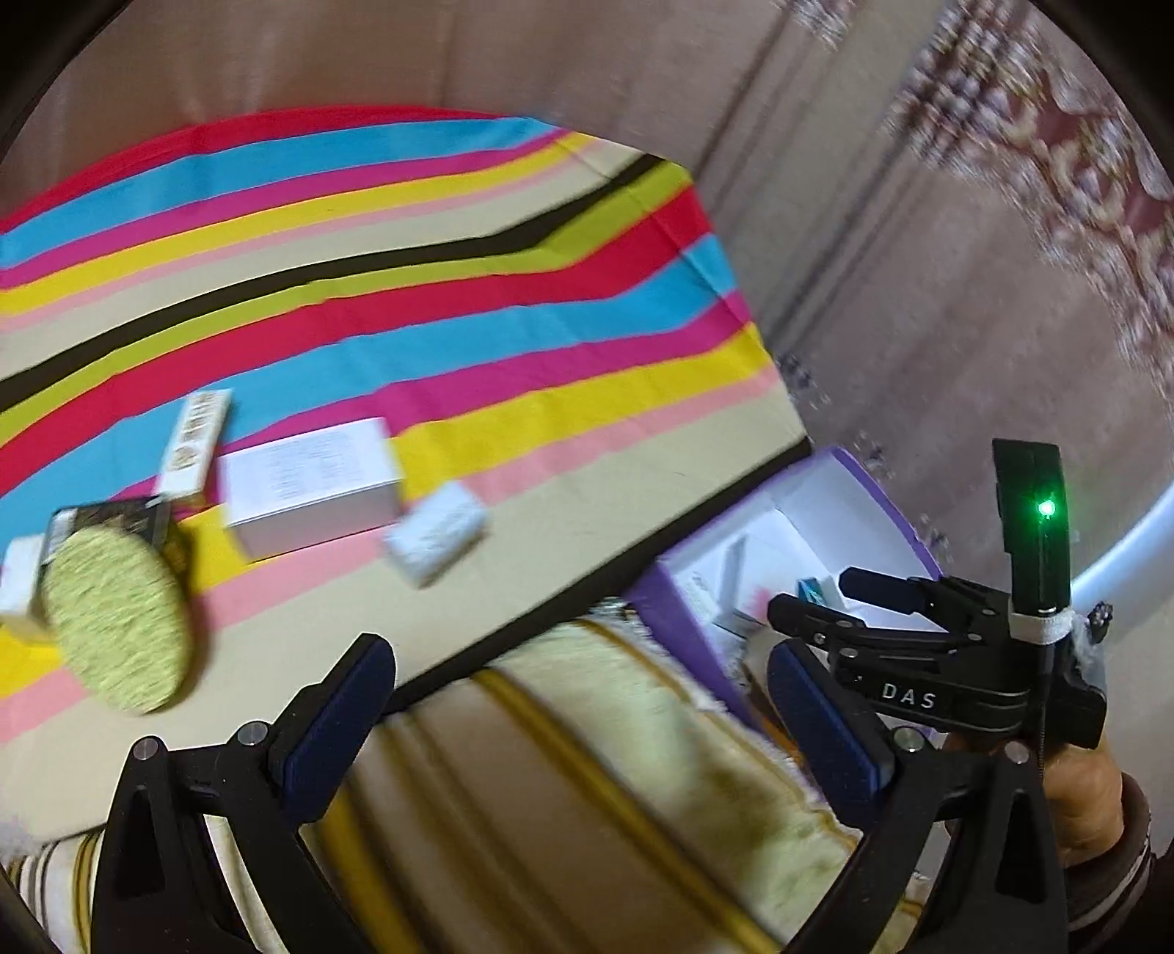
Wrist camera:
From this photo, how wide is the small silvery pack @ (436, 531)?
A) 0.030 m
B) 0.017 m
A
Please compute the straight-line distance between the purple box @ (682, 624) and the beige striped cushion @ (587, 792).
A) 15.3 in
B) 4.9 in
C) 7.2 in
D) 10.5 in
B
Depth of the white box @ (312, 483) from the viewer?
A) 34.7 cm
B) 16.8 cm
B
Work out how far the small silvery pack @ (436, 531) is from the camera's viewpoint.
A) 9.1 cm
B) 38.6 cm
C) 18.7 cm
C
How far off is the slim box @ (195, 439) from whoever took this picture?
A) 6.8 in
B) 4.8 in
A
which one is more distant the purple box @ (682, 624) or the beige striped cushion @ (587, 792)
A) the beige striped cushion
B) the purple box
B
